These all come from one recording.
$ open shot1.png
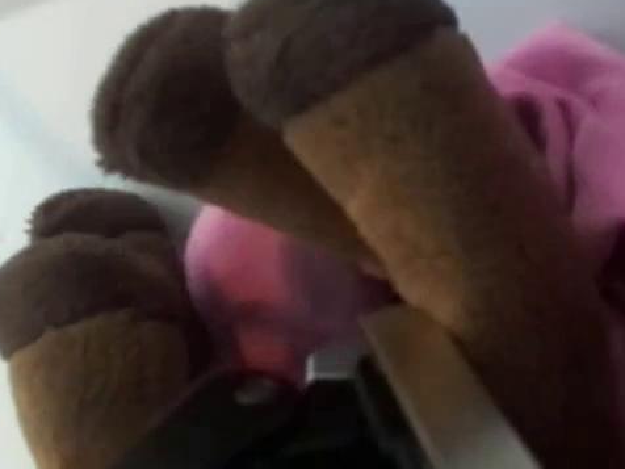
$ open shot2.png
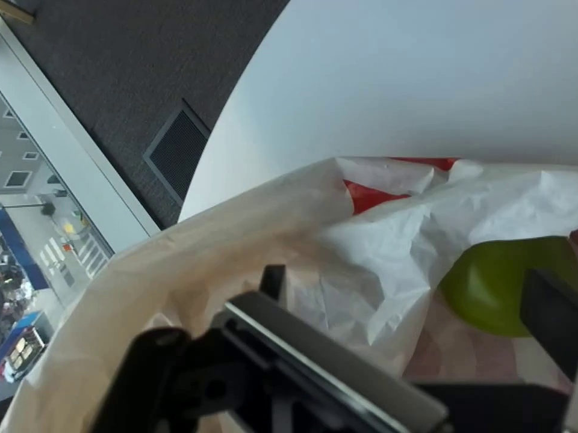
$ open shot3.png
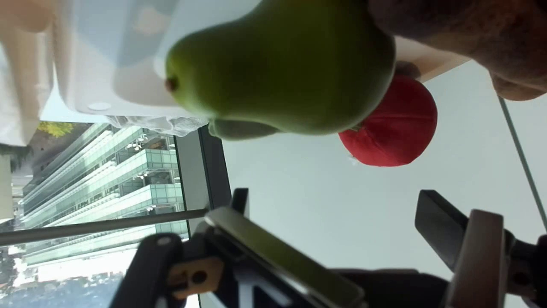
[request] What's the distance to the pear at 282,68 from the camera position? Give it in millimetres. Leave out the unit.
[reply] 116
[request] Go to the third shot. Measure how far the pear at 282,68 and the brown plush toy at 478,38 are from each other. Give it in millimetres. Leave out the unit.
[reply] 64
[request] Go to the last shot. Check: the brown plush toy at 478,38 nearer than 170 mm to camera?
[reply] yes
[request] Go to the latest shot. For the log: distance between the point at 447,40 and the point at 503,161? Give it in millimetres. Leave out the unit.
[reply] 895
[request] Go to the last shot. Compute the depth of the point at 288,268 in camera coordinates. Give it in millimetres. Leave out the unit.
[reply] 84
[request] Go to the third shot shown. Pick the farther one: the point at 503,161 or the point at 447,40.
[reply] point at 503,161
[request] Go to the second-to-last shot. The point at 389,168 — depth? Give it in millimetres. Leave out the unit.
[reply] 219
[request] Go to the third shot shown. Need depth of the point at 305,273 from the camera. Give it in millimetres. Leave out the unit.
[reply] 82
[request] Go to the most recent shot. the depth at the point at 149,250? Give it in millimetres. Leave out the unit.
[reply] 96
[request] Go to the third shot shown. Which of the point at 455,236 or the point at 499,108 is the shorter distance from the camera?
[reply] point at 455,236
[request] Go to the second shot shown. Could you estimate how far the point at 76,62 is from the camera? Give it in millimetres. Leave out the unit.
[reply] 1499
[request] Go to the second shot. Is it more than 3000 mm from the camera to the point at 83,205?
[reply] no
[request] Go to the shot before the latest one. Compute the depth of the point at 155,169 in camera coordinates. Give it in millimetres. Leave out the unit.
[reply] 1412
